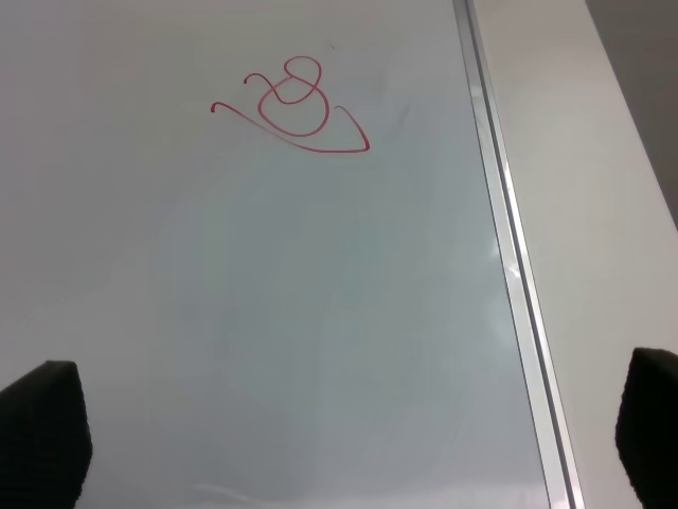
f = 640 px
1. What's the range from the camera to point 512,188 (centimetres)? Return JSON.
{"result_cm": 53.3}
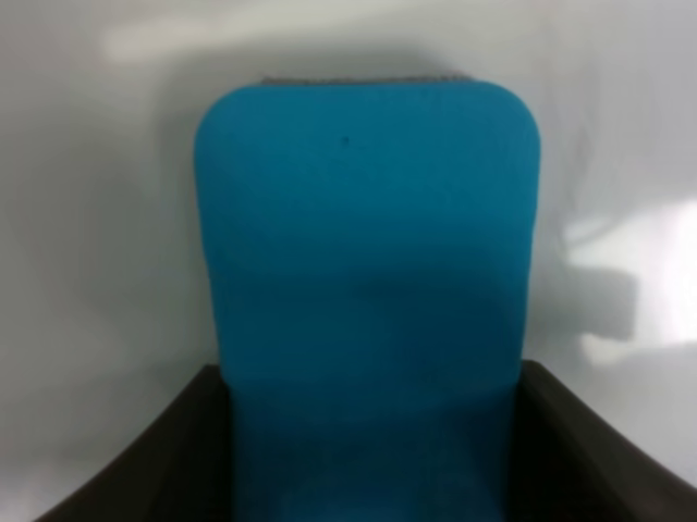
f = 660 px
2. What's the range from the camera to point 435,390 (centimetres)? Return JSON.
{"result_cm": 11.7}
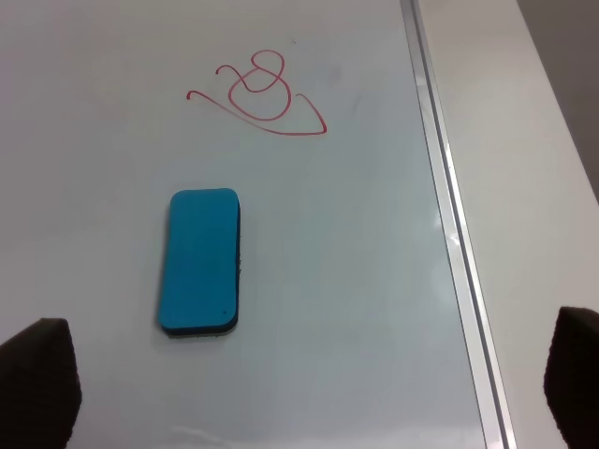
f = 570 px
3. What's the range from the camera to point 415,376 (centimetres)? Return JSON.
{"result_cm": 40.3}
